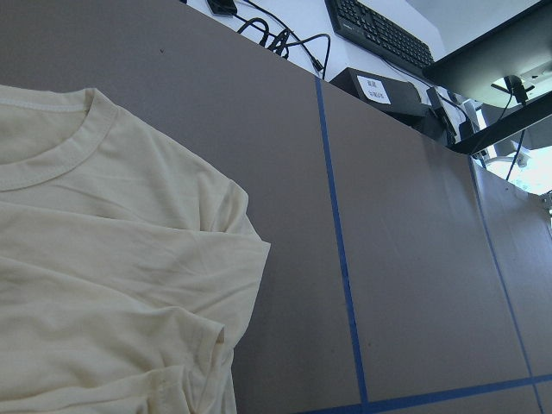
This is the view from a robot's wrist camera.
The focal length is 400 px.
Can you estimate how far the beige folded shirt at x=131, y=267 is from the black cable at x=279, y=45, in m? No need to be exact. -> 0.44 meters
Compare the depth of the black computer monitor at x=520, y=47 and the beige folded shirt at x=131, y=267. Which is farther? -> the black computer monitor
